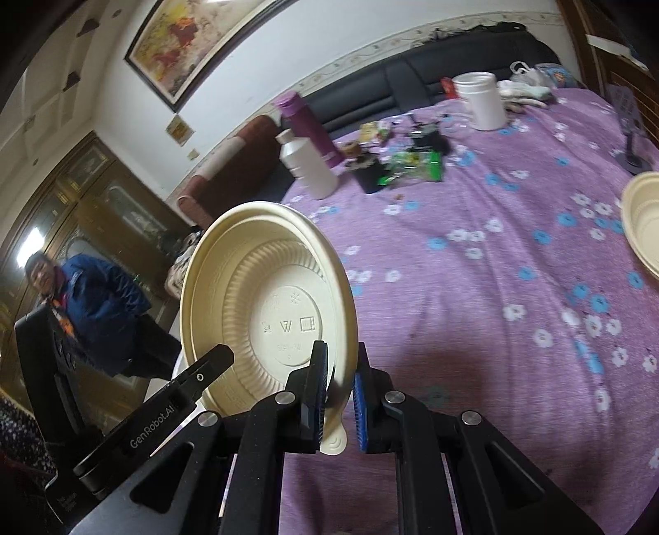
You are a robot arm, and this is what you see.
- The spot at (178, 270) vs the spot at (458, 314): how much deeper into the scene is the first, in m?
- That's about 1.980 metres.
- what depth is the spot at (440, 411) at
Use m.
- Close to 0.186 metres.
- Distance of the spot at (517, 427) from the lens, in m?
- 0.139 metres.
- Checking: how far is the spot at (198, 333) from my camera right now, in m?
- It's 0.173 metres away.
